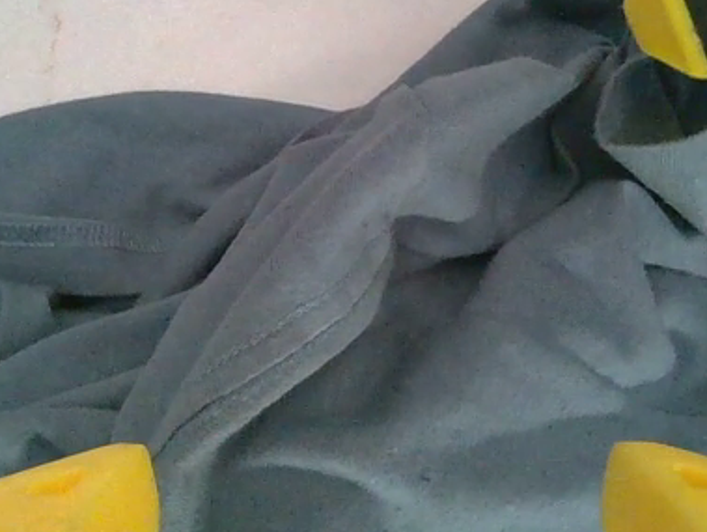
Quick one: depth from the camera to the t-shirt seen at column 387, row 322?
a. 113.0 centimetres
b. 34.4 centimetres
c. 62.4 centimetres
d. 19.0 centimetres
d. 19.0 centimetres
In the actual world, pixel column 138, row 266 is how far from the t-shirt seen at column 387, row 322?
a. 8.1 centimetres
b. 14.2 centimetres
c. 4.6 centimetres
a. 8.1 centimetres
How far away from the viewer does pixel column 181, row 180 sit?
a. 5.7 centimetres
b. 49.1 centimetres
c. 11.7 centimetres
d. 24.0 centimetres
d. 24.0 centimetres
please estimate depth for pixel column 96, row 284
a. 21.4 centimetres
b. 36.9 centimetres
a. 21.4 centimetres
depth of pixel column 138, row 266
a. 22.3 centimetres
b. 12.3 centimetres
a. 22.3 centimetres
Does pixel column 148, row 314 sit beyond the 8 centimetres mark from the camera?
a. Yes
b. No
a. Yes
